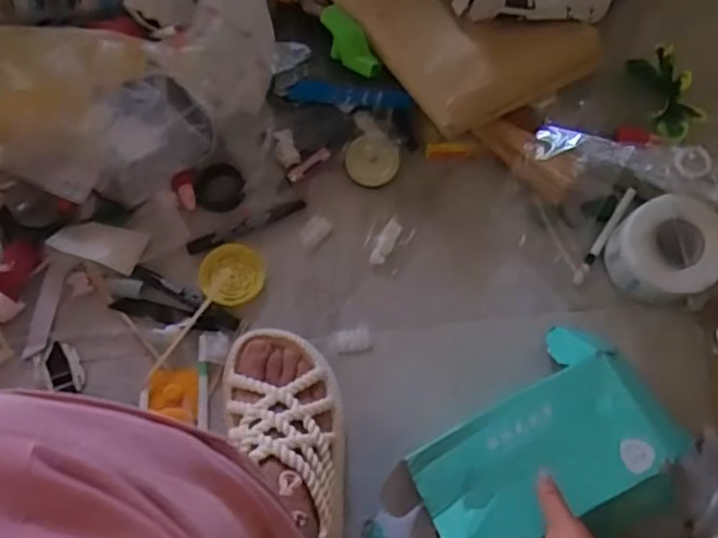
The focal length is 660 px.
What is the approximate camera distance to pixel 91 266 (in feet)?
2.229

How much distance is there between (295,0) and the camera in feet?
2.286

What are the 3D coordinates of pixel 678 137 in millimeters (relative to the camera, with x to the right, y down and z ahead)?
(354, -145, 736)

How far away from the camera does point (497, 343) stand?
66.5cm

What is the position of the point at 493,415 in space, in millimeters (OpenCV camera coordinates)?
(123, 134, 606)

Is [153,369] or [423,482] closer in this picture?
[423,482]

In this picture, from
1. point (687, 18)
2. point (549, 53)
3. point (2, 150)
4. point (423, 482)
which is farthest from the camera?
point (687, 18)

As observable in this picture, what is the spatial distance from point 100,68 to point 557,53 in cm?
48.2

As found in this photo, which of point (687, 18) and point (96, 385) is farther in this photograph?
point (687, 18)

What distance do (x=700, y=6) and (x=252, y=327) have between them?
0.713 m

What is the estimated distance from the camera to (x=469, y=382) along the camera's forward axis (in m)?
0.656

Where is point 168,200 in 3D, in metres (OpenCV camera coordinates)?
(-0.202, -0.073, 0.706)

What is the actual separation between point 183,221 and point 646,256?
1.526 feet

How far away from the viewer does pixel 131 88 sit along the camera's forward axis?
0.684 metres

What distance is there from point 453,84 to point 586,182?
16.9 centimetres

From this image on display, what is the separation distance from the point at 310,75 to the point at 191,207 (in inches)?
7.33

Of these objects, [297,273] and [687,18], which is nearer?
[297,273]

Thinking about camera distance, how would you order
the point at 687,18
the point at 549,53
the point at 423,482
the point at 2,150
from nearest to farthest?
the point at 423,482 < the point at 2,150 < the point at 549,53 < the point at 687,18

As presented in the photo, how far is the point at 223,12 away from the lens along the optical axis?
69.2cm

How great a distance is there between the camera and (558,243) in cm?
68.6

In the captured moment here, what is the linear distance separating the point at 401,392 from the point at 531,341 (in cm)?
13.9

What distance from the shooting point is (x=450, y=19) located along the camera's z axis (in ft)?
2.350

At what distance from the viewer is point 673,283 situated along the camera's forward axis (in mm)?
636
